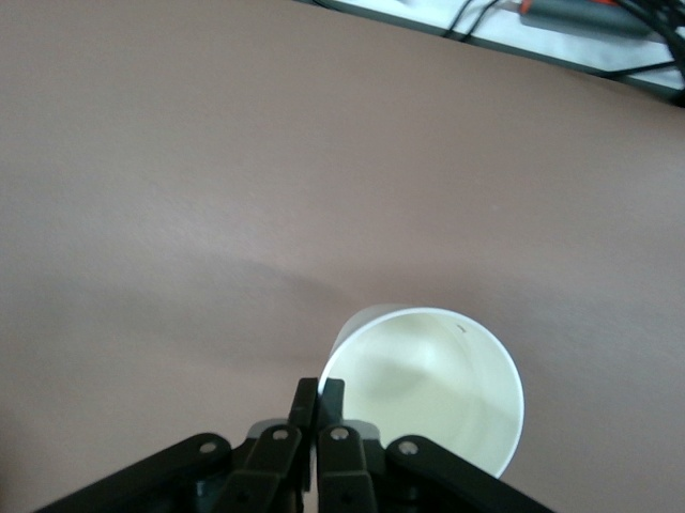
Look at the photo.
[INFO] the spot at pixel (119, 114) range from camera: 30.0 centimeters
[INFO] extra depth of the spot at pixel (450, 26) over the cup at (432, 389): 9.7 centimeters
